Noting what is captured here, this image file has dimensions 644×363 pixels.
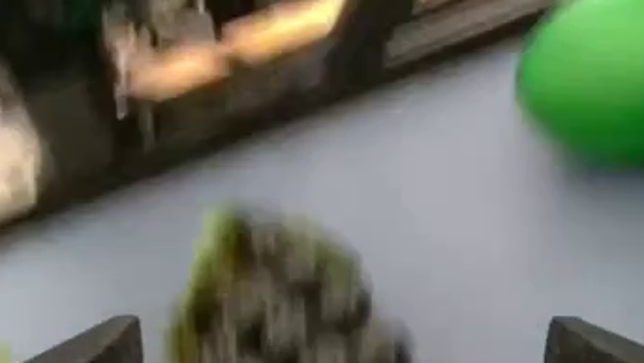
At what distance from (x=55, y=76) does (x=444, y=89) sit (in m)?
0.195

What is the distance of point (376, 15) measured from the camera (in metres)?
0.311

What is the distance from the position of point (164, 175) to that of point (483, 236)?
0.174 meters

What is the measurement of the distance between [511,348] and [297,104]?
18.4cm

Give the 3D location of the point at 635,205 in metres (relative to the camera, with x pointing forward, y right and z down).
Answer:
(0.218, 0.109, 0.009)

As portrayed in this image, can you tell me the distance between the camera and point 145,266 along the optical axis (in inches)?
10.21

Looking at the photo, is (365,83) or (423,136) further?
(365,83)

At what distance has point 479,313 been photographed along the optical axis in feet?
0.638

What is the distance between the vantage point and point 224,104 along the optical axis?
336mm

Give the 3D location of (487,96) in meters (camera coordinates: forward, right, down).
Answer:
(0.304, 0.079, -0.040)

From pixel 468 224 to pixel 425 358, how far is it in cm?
6.5

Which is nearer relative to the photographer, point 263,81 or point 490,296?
point 490,296

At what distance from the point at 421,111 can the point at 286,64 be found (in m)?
0.090

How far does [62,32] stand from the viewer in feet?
0.938

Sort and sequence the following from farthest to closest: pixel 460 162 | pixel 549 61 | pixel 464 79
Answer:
1. pixel 464 79
2. pixel 460 162
3. pixel 549 61

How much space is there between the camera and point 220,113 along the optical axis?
328mm

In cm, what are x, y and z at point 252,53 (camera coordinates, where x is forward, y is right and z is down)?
(38.7, -4.4, -7.9)

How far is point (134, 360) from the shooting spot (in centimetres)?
10.2

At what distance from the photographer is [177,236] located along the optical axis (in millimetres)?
271

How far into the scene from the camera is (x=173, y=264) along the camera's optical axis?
254 mm

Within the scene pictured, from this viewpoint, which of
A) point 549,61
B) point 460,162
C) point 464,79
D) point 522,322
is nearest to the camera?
point 522,322

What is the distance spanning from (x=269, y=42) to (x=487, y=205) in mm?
210

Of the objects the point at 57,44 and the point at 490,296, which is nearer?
the point at 490,296
